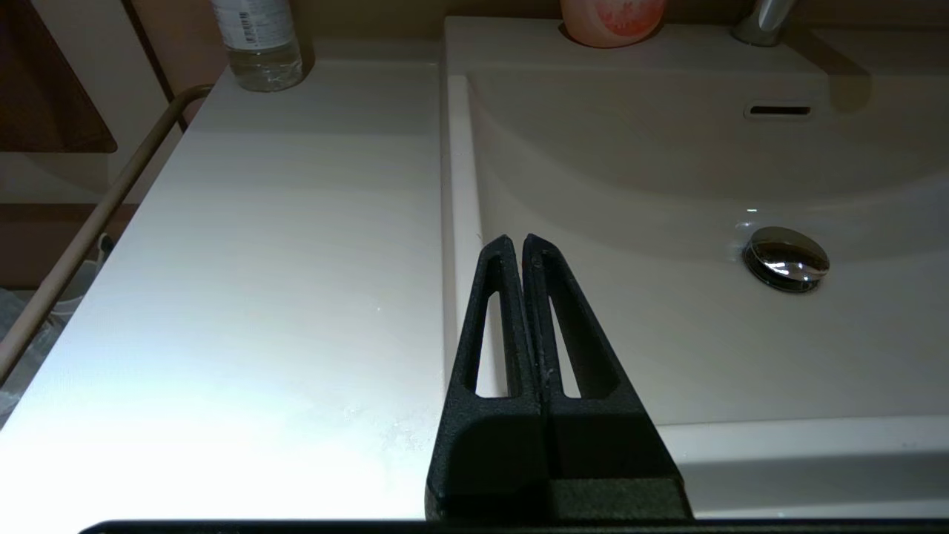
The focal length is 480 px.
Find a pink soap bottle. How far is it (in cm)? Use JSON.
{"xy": [608, 23], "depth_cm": 42.1}
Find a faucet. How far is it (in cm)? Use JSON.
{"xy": [756, 30], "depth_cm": 45.9}
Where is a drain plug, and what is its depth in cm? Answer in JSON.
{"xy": [786, 258], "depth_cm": 42.8}
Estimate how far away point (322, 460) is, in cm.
24.5
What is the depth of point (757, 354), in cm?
36.9
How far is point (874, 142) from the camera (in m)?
0.46
